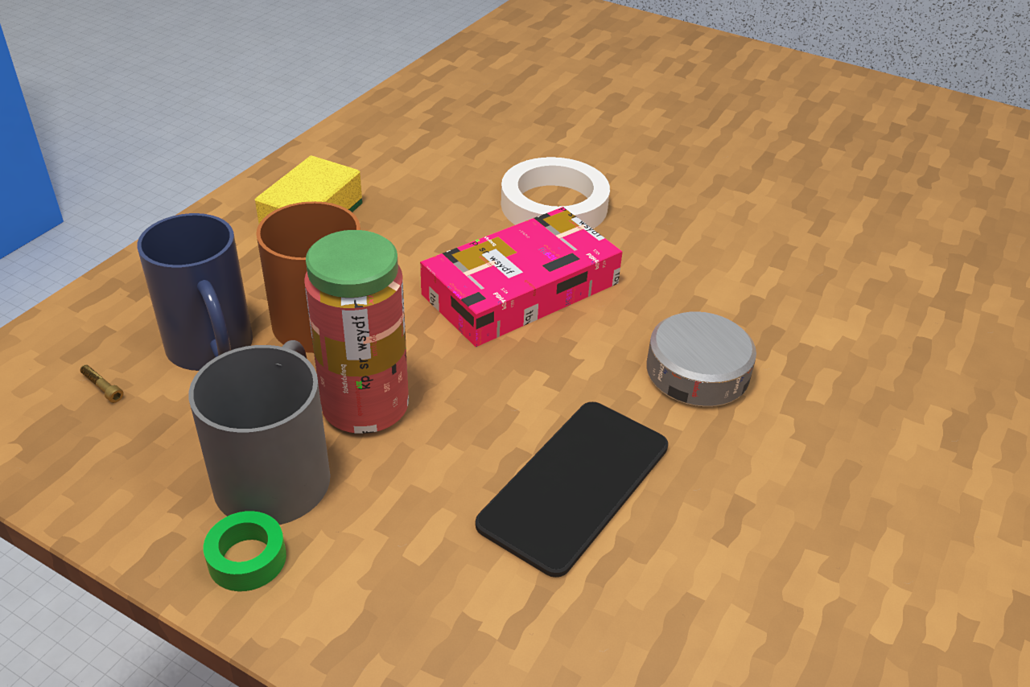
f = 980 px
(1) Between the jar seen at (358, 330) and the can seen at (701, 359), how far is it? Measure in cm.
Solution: 27.4 cm
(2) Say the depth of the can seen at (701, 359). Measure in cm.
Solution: 77.5 cm
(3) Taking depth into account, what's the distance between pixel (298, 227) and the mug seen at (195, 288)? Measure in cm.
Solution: 11.6 cm
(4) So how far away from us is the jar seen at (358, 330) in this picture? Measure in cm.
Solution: 67.5 cm
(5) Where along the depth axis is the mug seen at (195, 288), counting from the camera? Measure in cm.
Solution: 74.2 cm
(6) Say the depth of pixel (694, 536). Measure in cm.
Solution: 68.7 cm
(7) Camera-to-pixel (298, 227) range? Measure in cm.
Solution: 82.4 cm
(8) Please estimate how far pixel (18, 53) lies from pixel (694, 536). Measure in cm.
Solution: 281.7 cm
